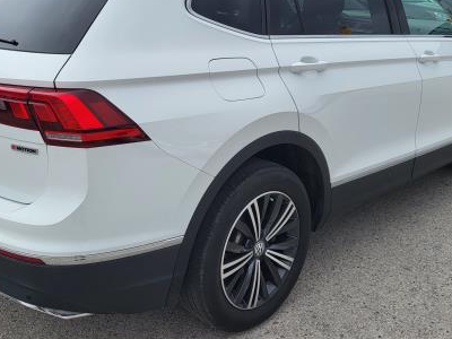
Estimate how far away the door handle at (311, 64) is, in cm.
215.7
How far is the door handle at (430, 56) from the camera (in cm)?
290.8
